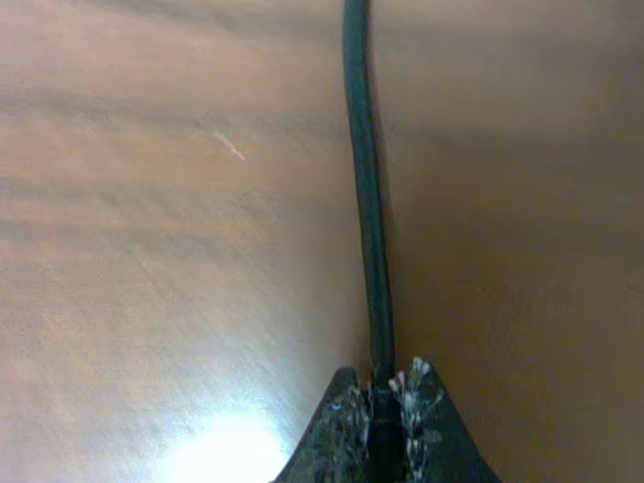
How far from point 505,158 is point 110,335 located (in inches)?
3.64

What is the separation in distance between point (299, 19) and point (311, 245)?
4.8cm

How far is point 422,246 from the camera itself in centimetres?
10.0

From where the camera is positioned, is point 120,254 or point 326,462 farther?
point 120,254

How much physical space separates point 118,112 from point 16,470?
84 millimetres

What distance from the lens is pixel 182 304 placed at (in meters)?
0.110

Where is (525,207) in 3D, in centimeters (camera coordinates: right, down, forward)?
(4.1, -0.7, 9.5)

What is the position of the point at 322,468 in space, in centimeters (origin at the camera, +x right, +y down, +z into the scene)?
(0.0, 2.8, 6.1)

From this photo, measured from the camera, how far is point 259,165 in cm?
10.7

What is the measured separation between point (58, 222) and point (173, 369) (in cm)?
4.2

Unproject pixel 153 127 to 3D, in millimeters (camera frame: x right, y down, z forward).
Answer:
(-36, -25, 112)

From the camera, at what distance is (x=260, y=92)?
0.351 ft

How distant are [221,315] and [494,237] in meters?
0.059

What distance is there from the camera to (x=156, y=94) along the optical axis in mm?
112

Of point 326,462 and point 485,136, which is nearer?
point 326,462

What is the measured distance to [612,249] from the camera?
0.092m

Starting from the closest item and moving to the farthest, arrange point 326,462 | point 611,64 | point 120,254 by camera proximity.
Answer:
point 326,462, point 611,64, point 120,254

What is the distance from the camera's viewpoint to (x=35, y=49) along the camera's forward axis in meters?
0.118

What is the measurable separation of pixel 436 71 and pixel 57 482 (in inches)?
4.80

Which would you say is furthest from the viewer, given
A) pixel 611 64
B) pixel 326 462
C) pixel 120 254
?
pixel 120 254

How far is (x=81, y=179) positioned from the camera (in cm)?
11.6

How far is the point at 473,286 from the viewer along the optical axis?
0.097 m
